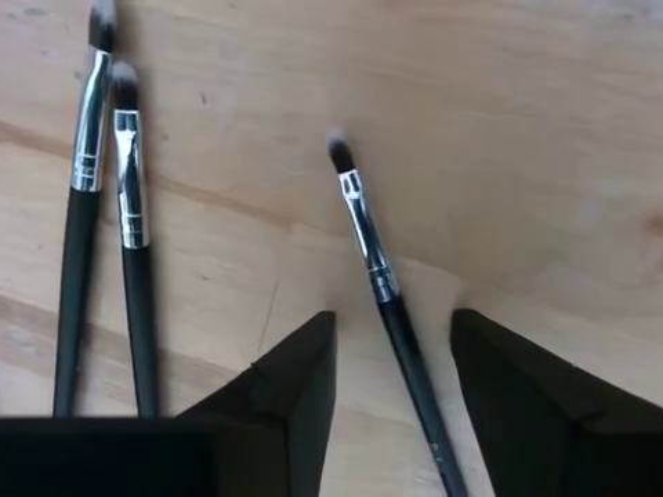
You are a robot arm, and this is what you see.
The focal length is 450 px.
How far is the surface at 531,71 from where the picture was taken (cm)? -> 7.5 cm
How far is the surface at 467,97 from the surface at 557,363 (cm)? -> 4.8 cm
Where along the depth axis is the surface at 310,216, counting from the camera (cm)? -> 9.2 cm
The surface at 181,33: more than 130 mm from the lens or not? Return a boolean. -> false
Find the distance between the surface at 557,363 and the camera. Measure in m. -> 0.072 m
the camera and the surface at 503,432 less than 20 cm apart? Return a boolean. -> true
